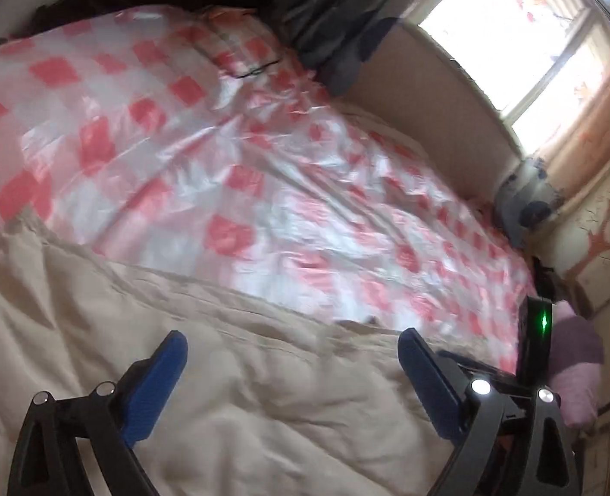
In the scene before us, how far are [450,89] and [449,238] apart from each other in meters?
0.64

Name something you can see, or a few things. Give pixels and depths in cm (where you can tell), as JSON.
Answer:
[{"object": "red-and-white checked plastic sheet", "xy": [204, 165], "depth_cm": 32.7}, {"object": "grey plush toy", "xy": [528, 204]}, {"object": "beige padded garment", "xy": [248, 402]}, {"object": "green light", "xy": [543, 321]}, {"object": "bright window", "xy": [528, 44]}, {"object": "painted tree", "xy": [602, 247]}]

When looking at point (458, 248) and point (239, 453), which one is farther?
point (458, 248)

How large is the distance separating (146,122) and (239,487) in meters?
0.41

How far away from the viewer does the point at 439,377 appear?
7.5cm

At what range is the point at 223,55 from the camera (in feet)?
1.37

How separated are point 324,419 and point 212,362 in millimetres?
99

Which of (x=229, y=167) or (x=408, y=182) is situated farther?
(x=408, y=182)

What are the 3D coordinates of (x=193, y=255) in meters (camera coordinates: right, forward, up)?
(-0.108, 0.242, -0.006)

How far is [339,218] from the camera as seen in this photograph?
436 millimetres

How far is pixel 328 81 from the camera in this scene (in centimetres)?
73.6

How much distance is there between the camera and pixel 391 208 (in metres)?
0.56

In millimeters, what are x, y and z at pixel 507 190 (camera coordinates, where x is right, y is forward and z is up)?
(1023, 1030, 302)

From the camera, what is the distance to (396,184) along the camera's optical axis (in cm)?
61.8

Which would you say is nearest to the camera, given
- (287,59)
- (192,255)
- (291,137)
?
(192,255)

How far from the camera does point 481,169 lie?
1046 mm

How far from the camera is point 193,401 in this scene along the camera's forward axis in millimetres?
137

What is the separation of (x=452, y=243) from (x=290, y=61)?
665 millimetres
